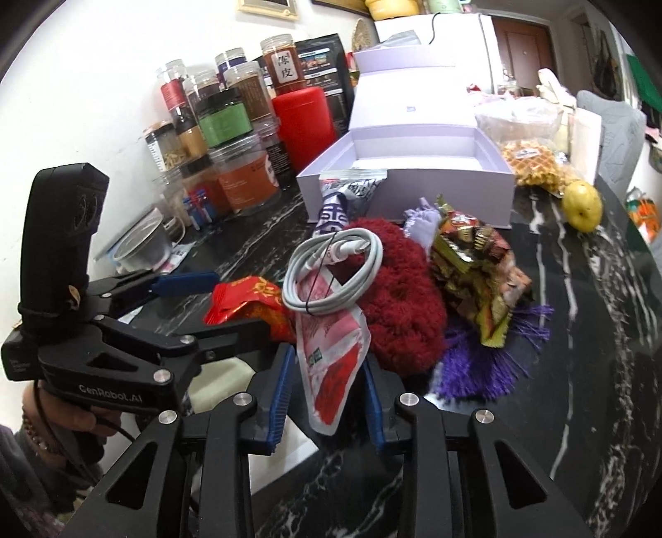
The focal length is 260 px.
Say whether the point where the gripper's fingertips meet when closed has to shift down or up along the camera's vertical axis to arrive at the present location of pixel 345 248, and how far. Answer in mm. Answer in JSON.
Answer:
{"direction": "up", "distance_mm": 54}

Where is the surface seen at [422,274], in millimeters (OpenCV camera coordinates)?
(51, -4, 129)

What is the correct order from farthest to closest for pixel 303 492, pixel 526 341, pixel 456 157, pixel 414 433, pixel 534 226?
pixel 456 157, pixel 534 226, pixel 526 341, pixel 303 492, pixel 414 433

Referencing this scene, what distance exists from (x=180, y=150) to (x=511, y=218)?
1.659ft

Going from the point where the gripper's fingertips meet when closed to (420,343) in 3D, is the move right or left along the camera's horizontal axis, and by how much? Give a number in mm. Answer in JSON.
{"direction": "right", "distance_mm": 42}

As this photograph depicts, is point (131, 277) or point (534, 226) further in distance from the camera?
point (534, 226)

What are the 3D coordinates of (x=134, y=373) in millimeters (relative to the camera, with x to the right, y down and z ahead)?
(-75, 36, 75)

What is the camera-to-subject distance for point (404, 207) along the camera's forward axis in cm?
23.2

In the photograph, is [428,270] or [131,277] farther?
[131,277]

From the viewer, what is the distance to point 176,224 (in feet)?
1.25

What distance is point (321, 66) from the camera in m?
0.37

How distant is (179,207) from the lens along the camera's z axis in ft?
1.24

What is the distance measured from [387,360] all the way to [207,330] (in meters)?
0.09

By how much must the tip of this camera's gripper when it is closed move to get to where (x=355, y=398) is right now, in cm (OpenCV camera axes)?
(1.6, 2.9, 0.3)

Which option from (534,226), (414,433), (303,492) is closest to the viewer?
(414,433)

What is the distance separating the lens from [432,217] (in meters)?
0.18

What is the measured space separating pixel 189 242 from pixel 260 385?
334 mm

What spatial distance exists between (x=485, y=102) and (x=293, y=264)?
42.8 centimetres

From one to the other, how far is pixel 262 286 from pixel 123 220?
383 millimetres

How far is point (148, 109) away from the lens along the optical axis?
0.30m

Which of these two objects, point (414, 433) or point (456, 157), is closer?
point (414, 433)

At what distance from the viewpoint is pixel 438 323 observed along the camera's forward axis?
0.366 feet

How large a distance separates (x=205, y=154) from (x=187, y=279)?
0.799ft

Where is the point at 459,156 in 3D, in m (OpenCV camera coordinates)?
(0.221, -0.207, 0.341)

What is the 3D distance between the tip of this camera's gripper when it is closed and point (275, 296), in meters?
0.06

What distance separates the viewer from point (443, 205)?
0.533 ft

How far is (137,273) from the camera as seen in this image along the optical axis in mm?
164
